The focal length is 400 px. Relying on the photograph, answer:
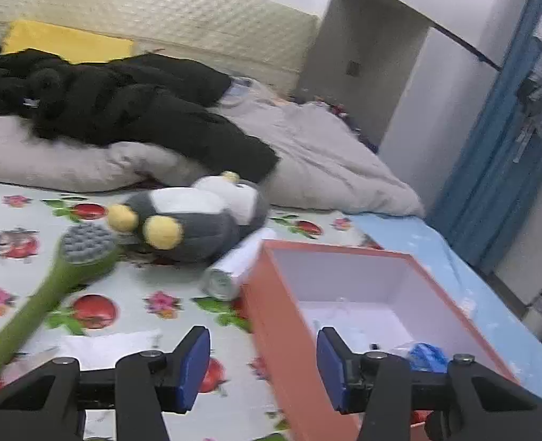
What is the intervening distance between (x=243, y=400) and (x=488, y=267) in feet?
7.932

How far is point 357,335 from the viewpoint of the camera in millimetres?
638

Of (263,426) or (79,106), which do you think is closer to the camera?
(263,426)

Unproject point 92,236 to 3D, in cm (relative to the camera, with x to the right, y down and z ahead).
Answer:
(-27.3, 2.3, 56.9)

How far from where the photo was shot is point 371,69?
227.6cm

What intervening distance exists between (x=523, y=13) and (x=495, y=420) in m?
2.885

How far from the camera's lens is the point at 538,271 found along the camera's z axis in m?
2.100

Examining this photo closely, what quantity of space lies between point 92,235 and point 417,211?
1037 millimetres

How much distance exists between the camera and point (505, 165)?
2.159m

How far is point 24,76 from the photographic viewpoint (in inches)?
33.71

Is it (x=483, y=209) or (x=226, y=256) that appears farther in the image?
(x=483, y=209)

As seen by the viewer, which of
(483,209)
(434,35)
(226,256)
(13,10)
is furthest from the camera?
(483,209)

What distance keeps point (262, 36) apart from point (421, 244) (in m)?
1.494

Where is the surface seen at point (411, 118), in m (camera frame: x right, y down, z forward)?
(0.812, -0.595, 2.161)

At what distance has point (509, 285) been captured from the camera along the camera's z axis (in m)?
2.290

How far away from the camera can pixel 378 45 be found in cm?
221.9

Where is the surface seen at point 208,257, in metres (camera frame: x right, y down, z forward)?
(-0.102, 0.059, 0.646)

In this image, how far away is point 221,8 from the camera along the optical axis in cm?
185.4

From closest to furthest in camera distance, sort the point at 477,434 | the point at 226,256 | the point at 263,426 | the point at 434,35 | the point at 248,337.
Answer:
the point at 477,434, the point at 263,426, the point at 248,337, the point at 226,256, the point at 434,35

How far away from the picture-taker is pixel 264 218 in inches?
30.24

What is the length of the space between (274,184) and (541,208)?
6.826 ft

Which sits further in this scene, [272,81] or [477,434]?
[272,81]

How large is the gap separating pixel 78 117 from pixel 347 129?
109.0 cm
